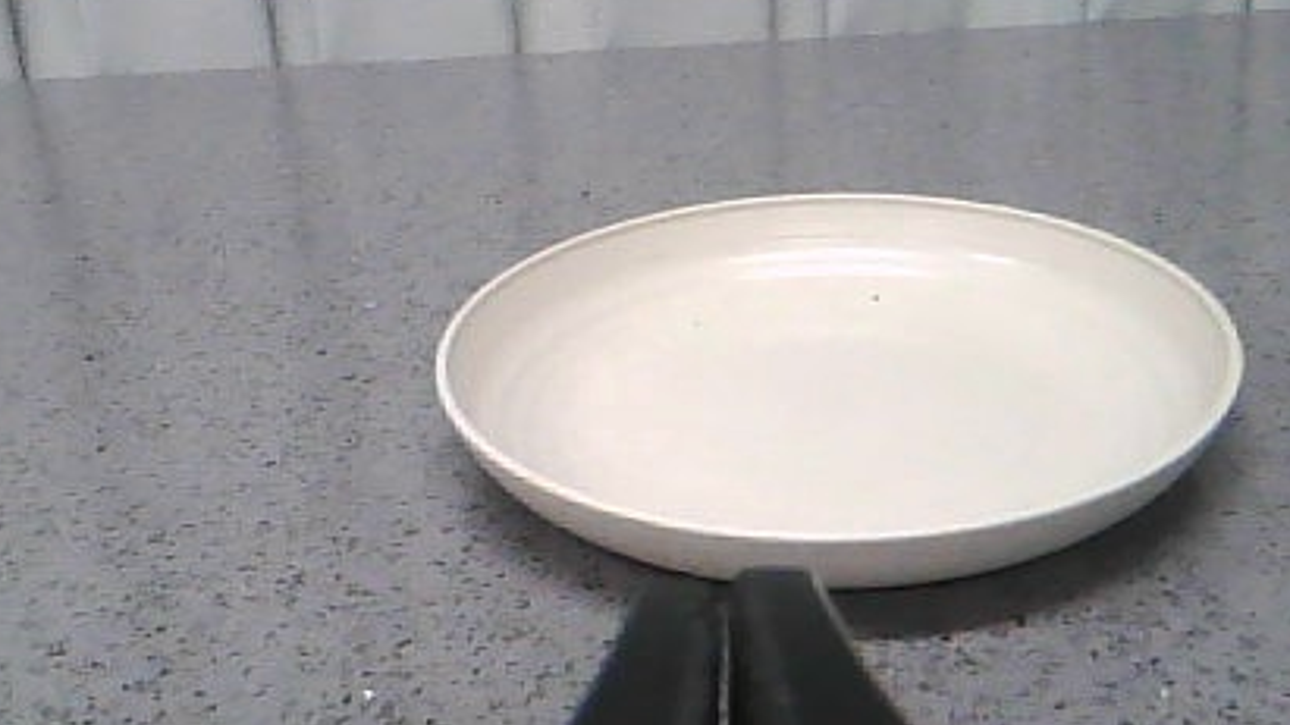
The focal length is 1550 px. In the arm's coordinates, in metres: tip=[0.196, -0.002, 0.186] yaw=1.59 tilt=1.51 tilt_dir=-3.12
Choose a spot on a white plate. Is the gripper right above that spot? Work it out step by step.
White plate: pixel (861, 387)
Going straight down, the gripper lands: below the image
Gap right in the image: about 0.037 m
Gap up in the image: about 0.262 m
Image right, in the arm's axes = (cos(yaw), sin(yaw)) = (cos(1.59), sin(1.59)) = (-0.019, 1.000)
Image up, in the arm's axes = (-sin(yaw), cos(yaw)) = (-1.000, -0.019)
Move = gap right * image right + gap up * image up = 0.037 * (-0.019, 1.000) + 0.262 * (-1.000, -0.019) = (-0.263, 0.032) m
Goal = tip + move = (0.196, -0.002) + (-0.263, 0.032) = (-0.067, 0.030) m
Distance to move = sqrt((-0.263)^2 + 0.032^2) = 0.265 m
Lined up (within 0.02 m)? 0.265 >= 0.02, so no
